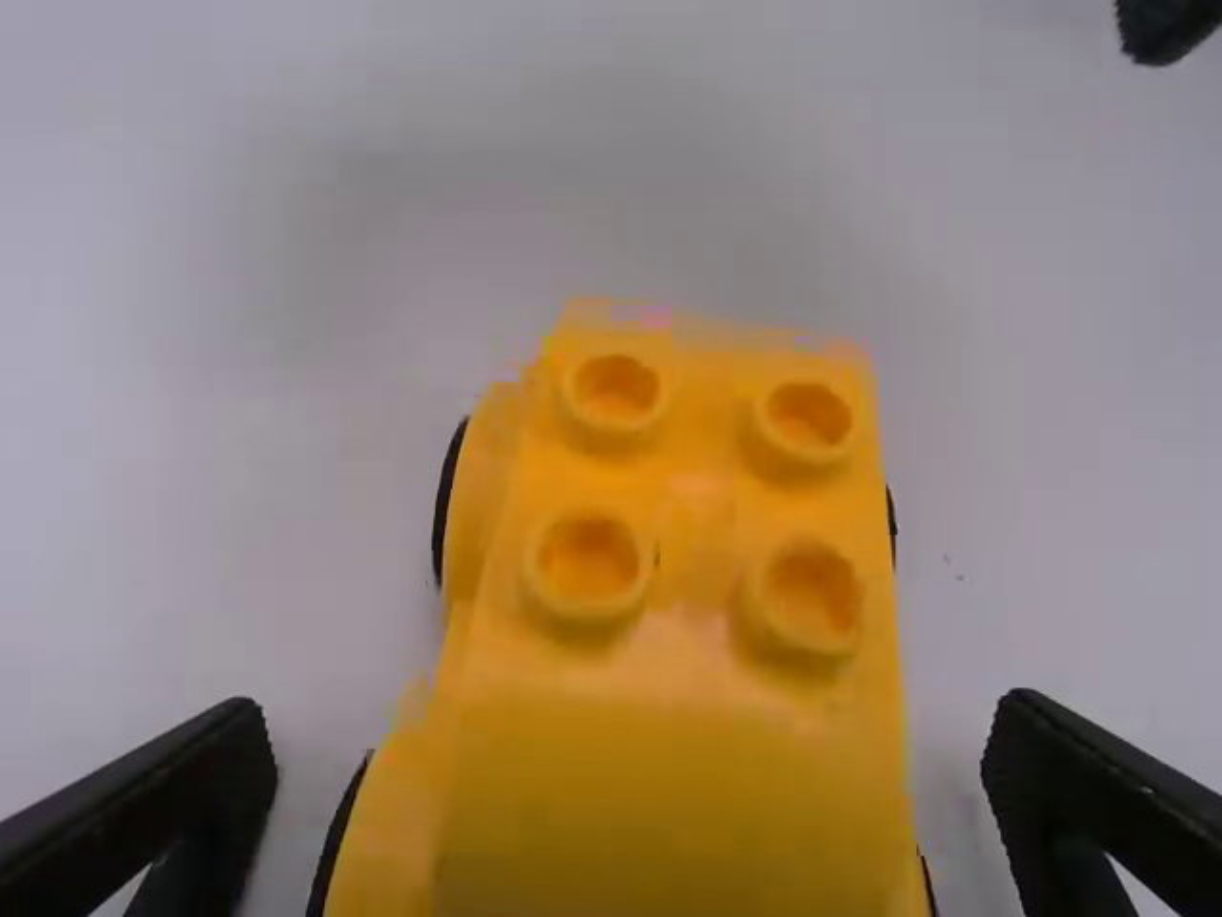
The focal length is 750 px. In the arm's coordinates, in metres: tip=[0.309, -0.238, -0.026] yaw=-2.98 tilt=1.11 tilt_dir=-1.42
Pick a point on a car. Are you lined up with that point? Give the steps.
Car: at (688, 765)
Going straight down, the gripper lands at: (631, 736)
Gap right in the image ≈ 0.004 m
Gap up in the image ≈ -0.014 m
Image right, in the arm's axes = (cos(yaw), sin(yaw)) = (cos(-2.98), sin(-2.98)) = (-0.987, -0.161)
Image up, in the arm's axes = (-sin(yaw), cos(yaw)) = (0.161, -0.987)
Move = gap right × image right + gap up × image up = 0.004 × (-0.987, -0.161) + (-0.014) × (0.161, -0.987) = (-0.006, 0.013) m
Target = tip + move = (0.309, -0.238) + (-0.006, 0.013) = (0.303, -0.225) m
Distance to move = √((-0.006)² + 0.013²) = 0.014 m
Lined up (within 0.02 m)? 0.014 < 0.02, so yes
